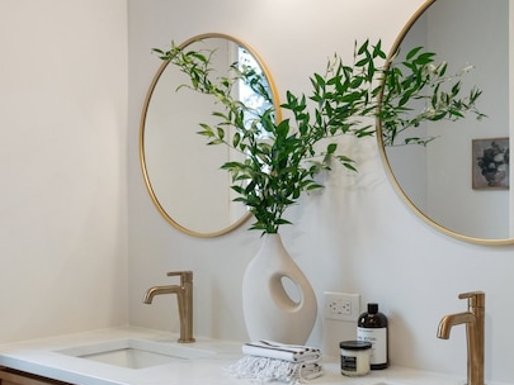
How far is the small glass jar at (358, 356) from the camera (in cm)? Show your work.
Edge pixels: (356, 340), (356, 376)
True size ≈ 9.0 cm
Size in pixels = 376 - 340 = 36 px
Focal length ≈ 720 px
Depth = focal length · true size / size in pixels = 720 · 9.0 / 36 = 180.0 cm
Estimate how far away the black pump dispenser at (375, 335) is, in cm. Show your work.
Edge pixels: (371, 303), (373, 369)
True size ≈ 17.2 cm
Size in pixels = √((373 - 371)² + (369 - 303)²) = 66 px
Depth = focal length · true size / size in pixels = 720 · 17.2 / 66 = 187.6 cm
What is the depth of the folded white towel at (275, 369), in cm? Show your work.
Edge pixels: (230, 367), (322, 373)
True size ≈ 22.3 cm
Size in pixels = √((322 - 230)² + (373 - 367)²) = 92 px
Depth = focal length · true size / size in pixels = 720 · 22.3 / 92 = 174.5 cm
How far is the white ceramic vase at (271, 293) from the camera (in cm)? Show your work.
Edge pixels: (276, 232), (276, 342)
True size ≈ 30.1 cm
Size in pixels = 342 - 232 = 110 px
Depth = focal length · true size / size in pixels = 720 · 30.1 / 110 = 197.0 cm
